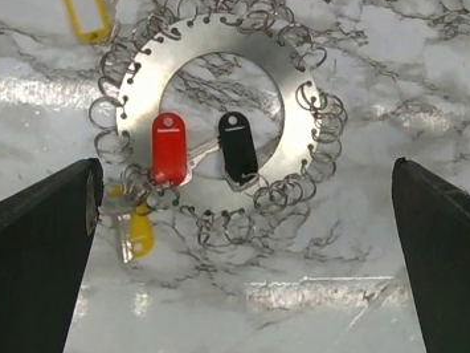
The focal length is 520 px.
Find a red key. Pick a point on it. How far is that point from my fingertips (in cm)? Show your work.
Where the fingertips would meet: at (244, 171), depth ≈ 14.9 cm
Red key: at (167, 149), depth ≈ 33.5 cm
Ahead = object depth - fingertip depth = 33.5 - 14.9 = 18.6 cm
Right of the fingertips ≈ -5.8 cm
Down from the fingertips ≈ 0.9 cm
Total distance = √(ahead² + right² + down²) = √(18.6² + (-5.8)² + 0.9²) = 19.5 cm
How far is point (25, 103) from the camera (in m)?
0.324
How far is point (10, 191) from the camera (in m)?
0.320
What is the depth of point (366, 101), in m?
0.383
